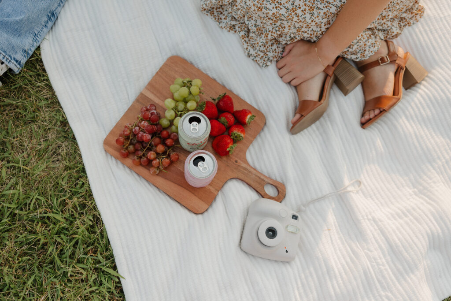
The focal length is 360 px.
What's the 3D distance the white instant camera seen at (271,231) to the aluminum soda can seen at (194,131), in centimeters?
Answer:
23.7 centimeters.
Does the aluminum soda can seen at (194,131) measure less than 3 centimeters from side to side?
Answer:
No.
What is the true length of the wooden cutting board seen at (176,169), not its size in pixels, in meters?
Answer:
0.373 meters.
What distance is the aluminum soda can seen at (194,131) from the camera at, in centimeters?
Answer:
64.6 centimeters.
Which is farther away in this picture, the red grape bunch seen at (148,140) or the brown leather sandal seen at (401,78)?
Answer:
The brown leather sandal.
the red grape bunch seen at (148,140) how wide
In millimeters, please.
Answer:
112 millimeters.
